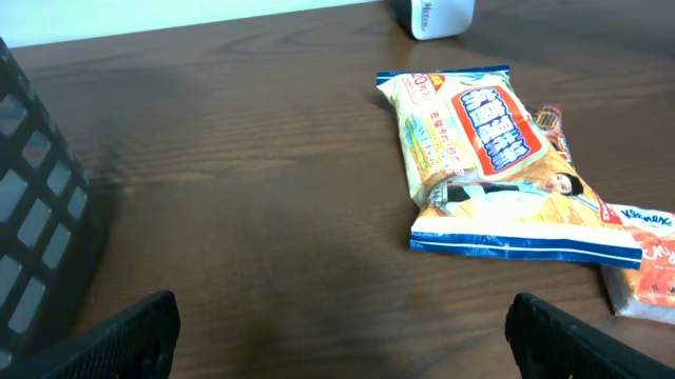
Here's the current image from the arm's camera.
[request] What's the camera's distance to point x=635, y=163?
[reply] Approx. 29.9 cm.
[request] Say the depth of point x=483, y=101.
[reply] Approx. 26.9 cm.
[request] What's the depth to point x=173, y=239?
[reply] Approx. 26.2 cm.
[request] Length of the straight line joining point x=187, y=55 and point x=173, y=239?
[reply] Approx. 30.3 cm.
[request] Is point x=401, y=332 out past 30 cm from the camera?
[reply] No.
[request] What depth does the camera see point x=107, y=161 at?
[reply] Approx. 32.2 cm.
